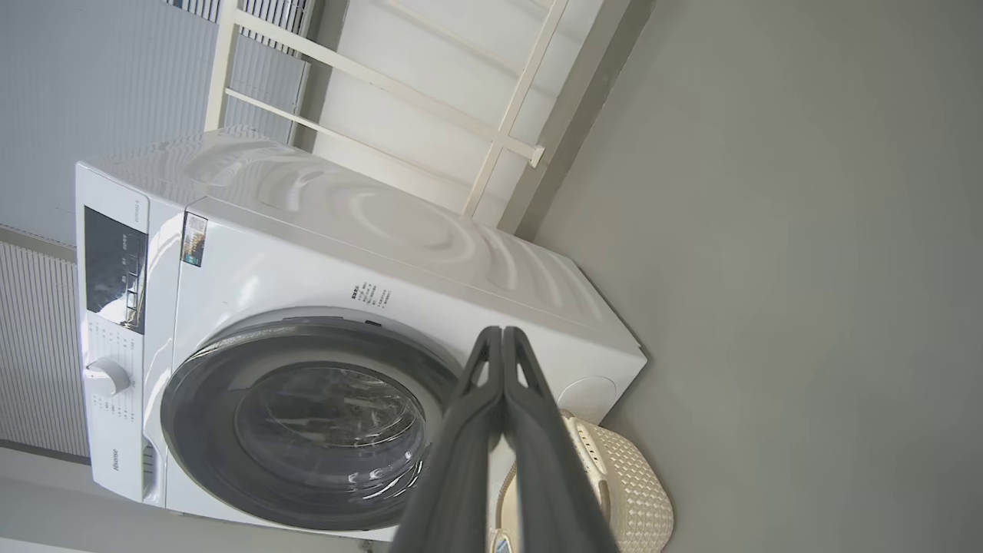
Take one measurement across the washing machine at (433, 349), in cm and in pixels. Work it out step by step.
Physical size: about 76.0 cm
Endpoints: (80, 305), (635, 375)
Size in the image = sqrt((635 - 80)^2 + (375 - 305)^2) = 559 px
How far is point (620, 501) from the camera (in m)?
0.432
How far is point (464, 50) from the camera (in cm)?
106.7
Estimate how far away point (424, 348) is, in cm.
47.6
